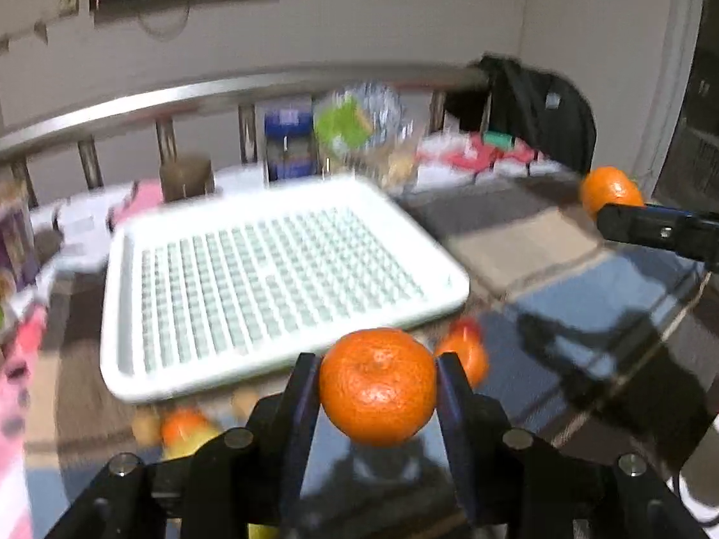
- teleop here, will the blue-lidded jar fit between the pads at 3 centimetres open? Reply YES or NO.
- NO
- Which is farther away in this picture, the mandarin at x=376, y=377 or the blue-lidded jar?
- the blue-lidded jar
- Checking: how far is the metal rail from my camera right now (cm)?
- 57.6 centimetres
- how far is it the mandarin at x=376, y=377 to the blue-lidded jar at x=291, y=155
Use cm.
- 41.1 centimetres
